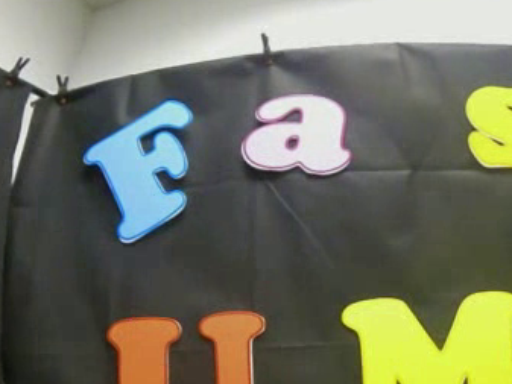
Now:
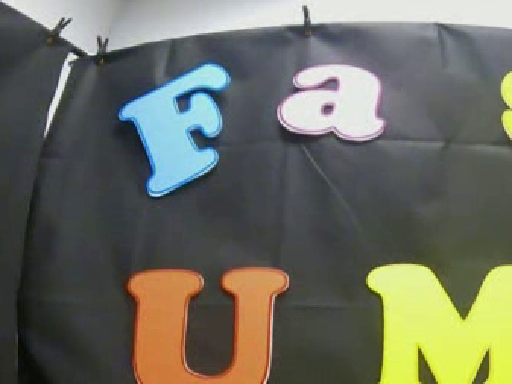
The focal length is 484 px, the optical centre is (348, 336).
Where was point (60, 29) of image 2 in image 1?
[18, 70]
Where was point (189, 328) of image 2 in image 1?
[171, 375]
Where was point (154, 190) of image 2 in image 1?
[125, 236]
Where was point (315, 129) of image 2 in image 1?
[280, 165]
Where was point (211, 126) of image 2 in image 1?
[177, 167]
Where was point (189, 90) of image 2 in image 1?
[152, 130]
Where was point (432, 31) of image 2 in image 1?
[393, 51]
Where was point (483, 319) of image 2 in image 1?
[460, 348]
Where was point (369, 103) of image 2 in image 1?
[334, 134]
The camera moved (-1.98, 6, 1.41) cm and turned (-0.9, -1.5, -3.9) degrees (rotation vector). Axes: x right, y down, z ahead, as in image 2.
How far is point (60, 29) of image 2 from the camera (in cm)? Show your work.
In image 1: (18, 70)
Lens distortion: too large to triangulate
Estimated depth ~ 77.9 cm
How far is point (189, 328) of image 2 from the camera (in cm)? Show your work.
In image 1: (171, 375)
Lens distortion: too large to triangulate
Estimated depth ~ 85.4 cm
